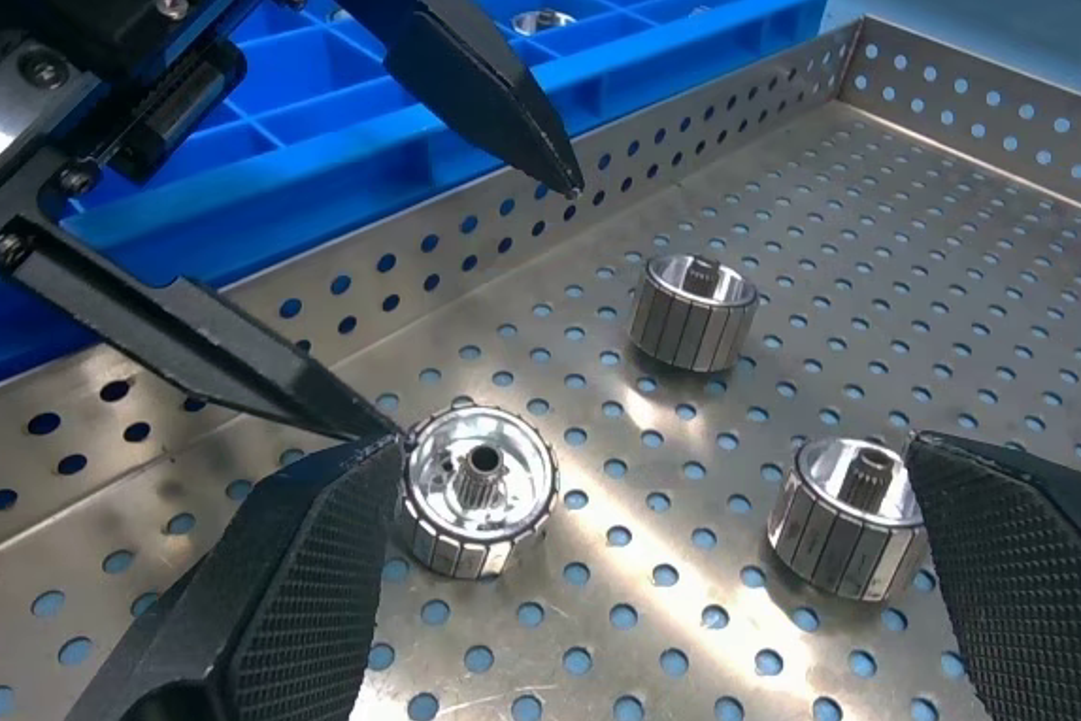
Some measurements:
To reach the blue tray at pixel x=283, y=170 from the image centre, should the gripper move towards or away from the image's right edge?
away from
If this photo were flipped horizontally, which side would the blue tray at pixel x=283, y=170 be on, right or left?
right
